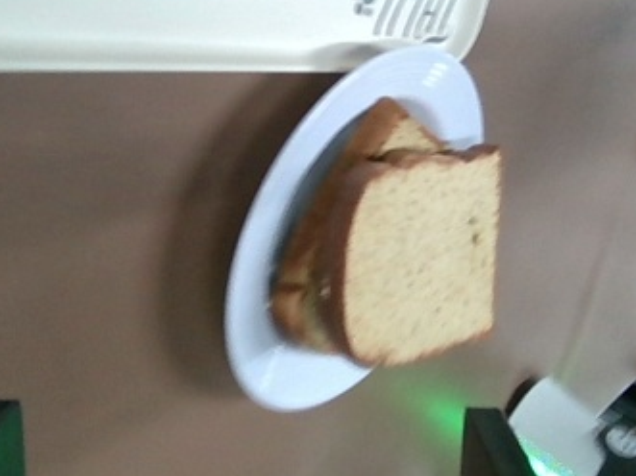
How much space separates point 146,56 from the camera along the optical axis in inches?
11.46

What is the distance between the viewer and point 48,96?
0.888 feet

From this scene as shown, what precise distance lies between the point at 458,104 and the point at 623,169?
49.0cm

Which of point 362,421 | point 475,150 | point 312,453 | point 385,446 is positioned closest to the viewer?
point 475,150

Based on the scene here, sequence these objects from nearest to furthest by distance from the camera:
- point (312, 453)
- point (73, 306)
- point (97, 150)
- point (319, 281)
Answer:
point (97, 150) → point (73, 306) → point (319, 281) → point (312, 453)

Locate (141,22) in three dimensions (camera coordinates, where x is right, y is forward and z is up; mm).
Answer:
(-70, 284, 85)

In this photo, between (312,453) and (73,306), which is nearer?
(73,306)

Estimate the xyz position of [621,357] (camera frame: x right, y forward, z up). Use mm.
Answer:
(486, 1234, -189)

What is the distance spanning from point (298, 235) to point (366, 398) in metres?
0.231

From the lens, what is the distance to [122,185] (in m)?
0.315

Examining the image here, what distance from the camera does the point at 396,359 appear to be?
0.386 meters

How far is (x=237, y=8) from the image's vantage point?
0.318m

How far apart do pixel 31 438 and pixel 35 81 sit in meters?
0.165

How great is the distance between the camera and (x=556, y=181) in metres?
0.704

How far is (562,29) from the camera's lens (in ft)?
1.910

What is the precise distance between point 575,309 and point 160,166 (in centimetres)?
71.4

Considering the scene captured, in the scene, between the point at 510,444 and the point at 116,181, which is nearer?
the point at 510,444

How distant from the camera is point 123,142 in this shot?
30.6cm

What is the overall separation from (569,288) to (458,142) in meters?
0.478

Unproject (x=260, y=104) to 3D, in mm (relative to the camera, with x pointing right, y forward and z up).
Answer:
(-28, 358, 65)

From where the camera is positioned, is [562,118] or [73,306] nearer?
[73,306]

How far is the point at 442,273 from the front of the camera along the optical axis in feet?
1.329

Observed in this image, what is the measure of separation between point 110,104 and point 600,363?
1009mm
